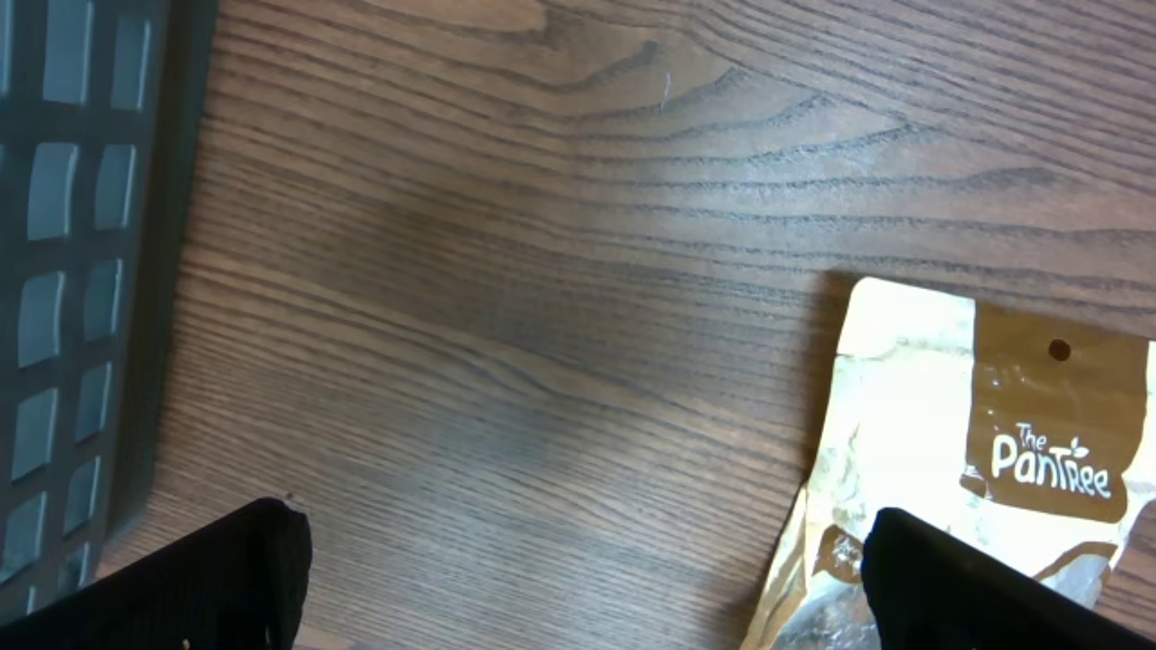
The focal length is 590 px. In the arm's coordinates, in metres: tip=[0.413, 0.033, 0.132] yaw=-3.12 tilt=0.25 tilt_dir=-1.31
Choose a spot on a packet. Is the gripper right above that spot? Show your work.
Packet: at (988, 434)
Going straight down, the gripper lands at: (599, 337)
Gap right in the picture ≈ 0.142 m
Gap up in the picture ≈ -0.028 m
Picture right, in the arm's axes = (cos(yaw), sin(yaw)) = (cos(-3.12), sin(-3.12)) = (-1.000, -0.022)
Picture up, in the arm's axes = (-sin(yaw), cos(yaw)) = (0.022, -1.000)
Move = gap right × picture right + gap up × picture up = 0.142 × (-1.000, -0.022) + (-0.028) × (0.022, -1.000) = (-0.143, 0.025) m
Goal = tip + move = (0.413, 0.033) + (-0.143, 0.025) = (0.270, 0.058) m
Distance to move = √((-0.143)² + 0.025²) = 0.145 m
Lined up (within 0.02 m)? 0.145 ≥ 0.02, so no
